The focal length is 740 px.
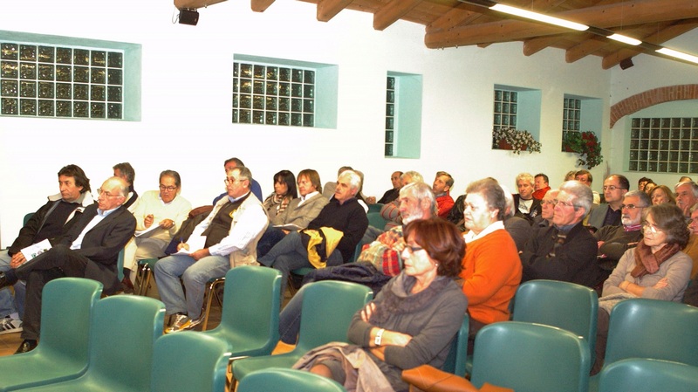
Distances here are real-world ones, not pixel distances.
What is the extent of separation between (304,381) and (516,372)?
1029 millimetres

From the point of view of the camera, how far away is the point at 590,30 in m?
8.66

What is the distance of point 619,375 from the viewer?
232 centimetres

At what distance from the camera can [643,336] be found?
3.27 meters

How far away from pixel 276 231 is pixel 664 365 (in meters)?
4.42

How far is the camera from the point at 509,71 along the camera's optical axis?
12.6 meters

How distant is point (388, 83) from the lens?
11414 mm

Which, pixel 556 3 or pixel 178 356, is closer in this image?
pixel 178 356

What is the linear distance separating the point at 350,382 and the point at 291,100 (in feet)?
24.6

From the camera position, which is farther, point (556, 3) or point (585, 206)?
point (556, 3)

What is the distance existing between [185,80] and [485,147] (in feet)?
18.4

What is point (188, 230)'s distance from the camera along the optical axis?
6.29m

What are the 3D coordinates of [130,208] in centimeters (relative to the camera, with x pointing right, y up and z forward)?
(-207, -12, 696)

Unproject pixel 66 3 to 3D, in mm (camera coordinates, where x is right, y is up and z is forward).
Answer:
(-2977, 2025, 7770)

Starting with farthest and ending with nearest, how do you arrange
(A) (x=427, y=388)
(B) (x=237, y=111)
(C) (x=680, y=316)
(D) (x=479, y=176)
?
(D) (x=479, y=176) > (B) (x=237, y=111) > (C) (x=680, y=316) > (A) (x=427, y=388)

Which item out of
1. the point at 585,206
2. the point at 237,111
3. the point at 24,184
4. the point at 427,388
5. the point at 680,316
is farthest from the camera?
the point at 237,111

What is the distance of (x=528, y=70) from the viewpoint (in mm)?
12891

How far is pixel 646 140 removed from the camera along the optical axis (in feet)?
47.7

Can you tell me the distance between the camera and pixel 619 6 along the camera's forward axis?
938 cm

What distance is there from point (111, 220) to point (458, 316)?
3132 mm

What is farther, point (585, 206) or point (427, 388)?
point (585, 206)

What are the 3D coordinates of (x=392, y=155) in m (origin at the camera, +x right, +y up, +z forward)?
(0.68, 0.63, 11.52)

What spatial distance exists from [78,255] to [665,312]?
366cm
